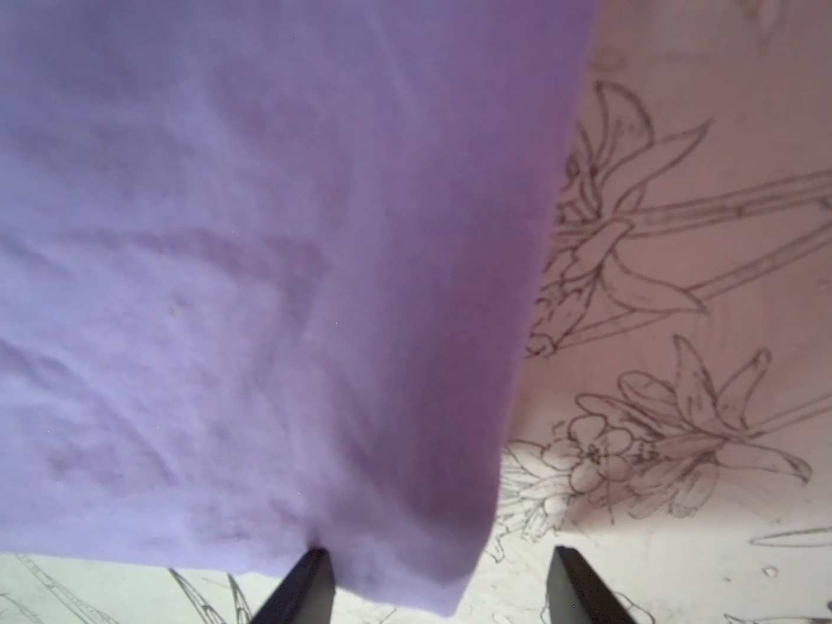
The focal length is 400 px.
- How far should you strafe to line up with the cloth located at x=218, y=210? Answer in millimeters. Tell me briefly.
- Roughly 32mm left for the cloth located at x=218, y=210.
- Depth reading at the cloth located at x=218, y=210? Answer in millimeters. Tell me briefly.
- Somewhere near 57mm.
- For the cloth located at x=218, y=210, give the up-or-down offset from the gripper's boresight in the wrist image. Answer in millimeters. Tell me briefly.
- Nudge it 79mm up.
